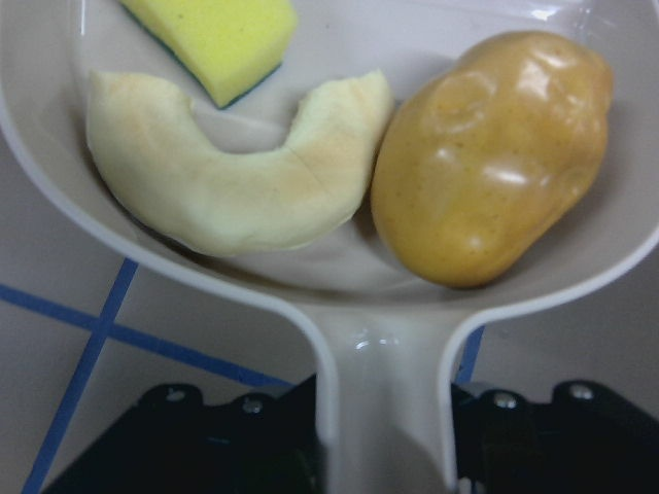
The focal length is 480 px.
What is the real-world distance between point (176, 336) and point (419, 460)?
0.243 metres

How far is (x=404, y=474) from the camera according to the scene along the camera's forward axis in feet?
0.341

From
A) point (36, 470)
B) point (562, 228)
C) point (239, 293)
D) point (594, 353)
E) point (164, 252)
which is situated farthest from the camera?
point (594, 353)

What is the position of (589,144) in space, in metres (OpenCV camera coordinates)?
(0.081, -0.033, 0.156)

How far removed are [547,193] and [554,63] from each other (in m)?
0.042

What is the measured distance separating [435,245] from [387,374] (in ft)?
0.183

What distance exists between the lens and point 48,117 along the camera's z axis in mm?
152

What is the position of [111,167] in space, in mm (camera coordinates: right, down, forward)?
(-73, -25, 156)

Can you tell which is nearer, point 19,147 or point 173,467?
point 173,467

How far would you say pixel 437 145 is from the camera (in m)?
0.152

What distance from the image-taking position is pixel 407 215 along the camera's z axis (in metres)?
0.161

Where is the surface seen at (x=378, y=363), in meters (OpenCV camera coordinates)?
(0.010, 0.029, 0.119)

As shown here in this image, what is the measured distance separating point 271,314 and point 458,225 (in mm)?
195

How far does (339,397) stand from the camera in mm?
110

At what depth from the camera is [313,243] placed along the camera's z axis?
184mm

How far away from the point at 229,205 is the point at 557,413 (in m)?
0.110

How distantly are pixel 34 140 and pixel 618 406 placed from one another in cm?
16.4

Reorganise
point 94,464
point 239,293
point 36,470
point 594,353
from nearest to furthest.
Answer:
point 94,464, point 239,293, point 36,470, point 594,353

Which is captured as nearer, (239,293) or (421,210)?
(239,293)

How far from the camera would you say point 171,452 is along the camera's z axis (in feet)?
0.299

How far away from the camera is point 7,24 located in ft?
0.465

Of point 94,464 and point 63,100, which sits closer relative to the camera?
point 94,464

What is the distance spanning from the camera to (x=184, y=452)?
93 millimetres
